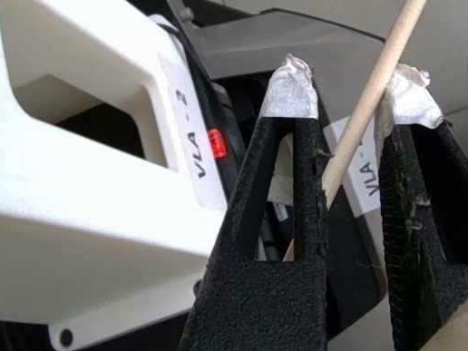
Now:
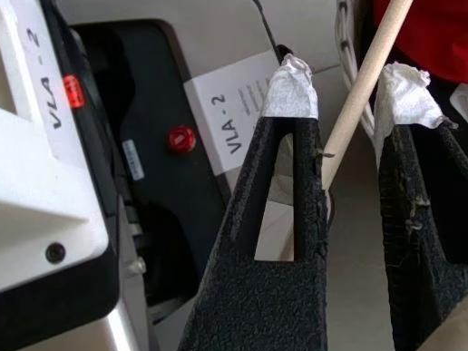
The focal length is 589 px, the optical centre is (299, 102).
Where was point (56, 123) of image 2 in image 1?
[201, 173]
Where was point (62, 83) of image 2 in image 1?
[206, 136]
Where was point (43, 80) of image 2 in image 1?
[190, 134]
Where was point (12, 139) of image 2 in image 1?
[160, 188]
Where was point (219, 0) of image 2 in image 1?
[354, 47]
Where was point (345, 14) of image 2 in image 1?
out of view
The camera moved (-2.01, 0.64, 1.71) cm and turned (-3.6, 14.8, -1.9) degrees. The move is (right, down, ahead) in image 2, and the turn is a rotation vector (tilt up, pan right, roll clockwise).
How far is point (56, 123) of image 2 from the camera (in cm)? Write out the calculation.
Match in image 1: (201, 173)
Lens distortion: small
Corrected for the turn = (201, 173) rotated by (3.6, -14.8, 1.9) degrees = (33, 134)
Disparity in x = 33 - 56 = -23 px
Pixels from centre = 33 - 299 = -266 px
Depth = (focal length * move right - pixels from centre * move ahead) / disparity = (589 * (-2.01) - (-266) * 1.71) / (-23) = (-1183.89 - (-454.86)) / (-23) = -729.03 / (-23) = 31.7 cm
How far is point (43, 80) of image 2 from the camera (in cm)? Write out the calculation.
Match in image 1: (190, 134)
Lens distortion: small
Corrected for the turn = (190, 134) rotated by (3.6, -14.8, 1.9) degrees = (21, 91)
Disparity in x = 21 - 43 = -22 px
Pixels from centre = 21 - 299 = -278 px
Depth = (focal length * move right - pixels from centre * move ahead) / disparity = (589 * (-2.01) - (-278) * 1.71) / (-22) = (-1183.89 - (-475.38)) / (-22) = -708.51 / (-22) = 32.2 cm
